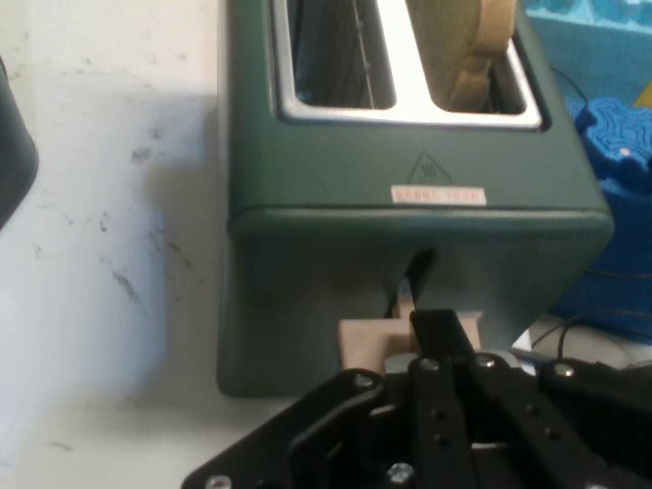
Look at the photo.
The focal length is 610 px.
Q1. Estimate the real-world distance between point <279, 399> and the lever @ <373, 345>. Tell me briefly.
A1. Estimated: 5.5 inches.

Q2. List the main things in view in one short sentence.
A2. A green toaster with a bread-like piece in one slot, a black gripper, some blue objects and a scuffed white surface are in view.

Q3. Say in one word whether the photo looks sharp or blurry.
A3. Blurry

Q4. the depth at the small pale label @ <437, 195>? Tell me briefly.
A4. 7.5 inches, roughly.

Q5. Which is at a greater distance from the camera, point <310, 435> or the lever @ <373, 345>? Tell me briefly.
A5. The farther one is the lever @ <373, 345>.

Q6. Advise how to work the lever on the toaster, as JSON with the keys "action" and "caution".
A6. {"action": "press the lever straight down along its slot", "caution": "avoid pushing sideways or tipping the toaster"}

